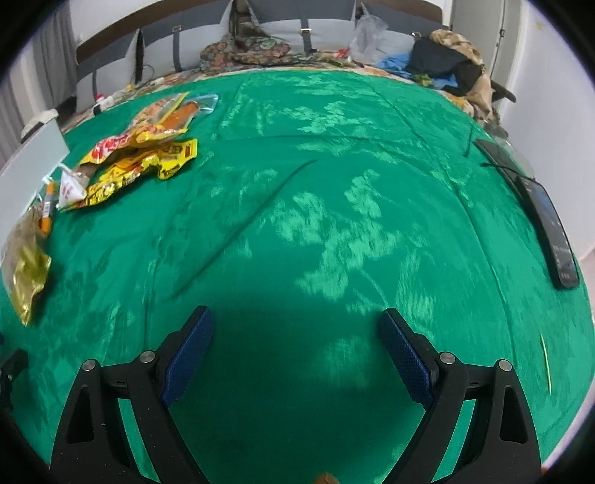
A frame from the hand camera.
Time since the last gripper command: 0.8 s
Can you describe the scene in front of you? I see a broad surface covered in green fabric with a pale leafy pattern, with my two dark gripper fingers at the near edge. Some colourful snack-style packets lie on the left and a dark handheld device lies on the right. At the back there are grey cushions with a pile of cloth beside them.
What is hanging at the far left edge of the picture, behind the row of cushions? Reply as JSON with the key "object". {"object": "grey curtain"}
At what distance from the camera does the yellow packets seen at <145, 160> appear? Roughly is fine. Its depth is about 18 cm.
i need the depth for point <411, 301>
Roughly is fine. It's 12 cm away.
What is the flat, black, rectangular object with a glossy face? It looks like a smartphone.
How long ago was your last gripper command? 0.8 s ago
